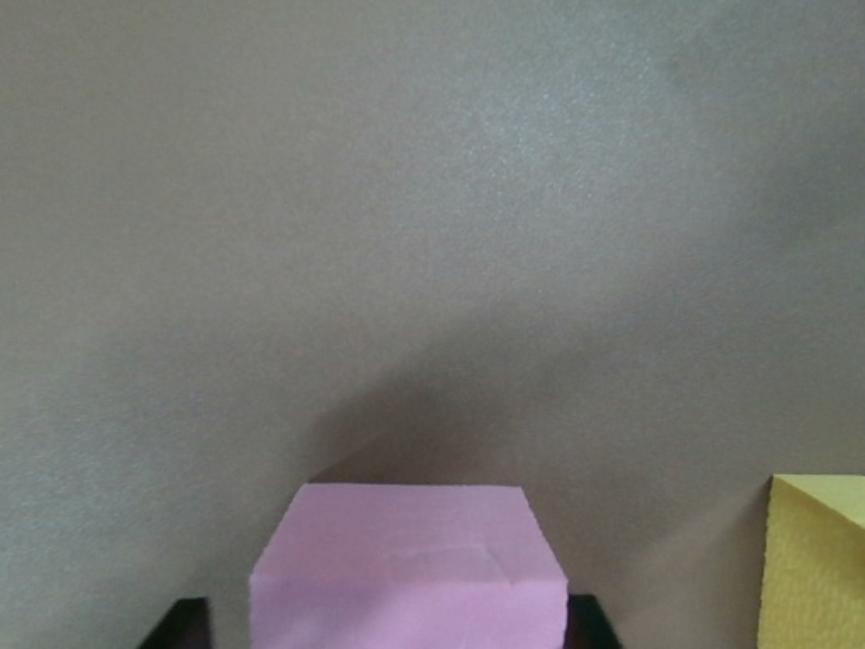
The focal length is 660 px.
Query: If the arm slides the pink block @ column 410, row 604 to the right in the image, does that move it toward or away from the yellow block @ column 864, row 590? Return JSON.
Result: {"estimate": "toward"}
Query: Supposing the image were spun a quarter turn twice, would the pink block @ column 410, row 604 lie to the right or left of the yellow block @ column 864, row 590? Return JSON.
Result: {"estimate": "right"}
